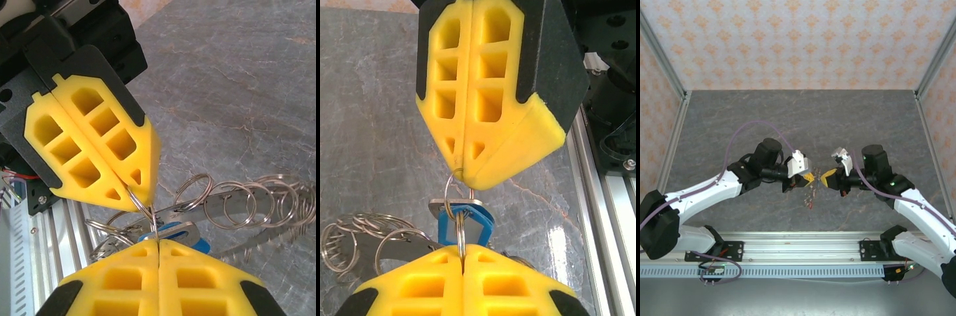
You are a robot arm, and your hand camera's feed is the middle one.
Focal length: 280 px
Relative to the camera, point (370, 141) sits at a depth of 34 centimetres.
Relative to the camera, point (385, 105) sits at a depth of 38 centimetres.
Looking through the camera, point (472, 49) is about 9 centimetres away.
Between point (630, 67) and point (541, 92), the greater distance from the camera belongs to point (630, 67).
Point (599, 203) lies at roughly 32 centimetres from the camera.
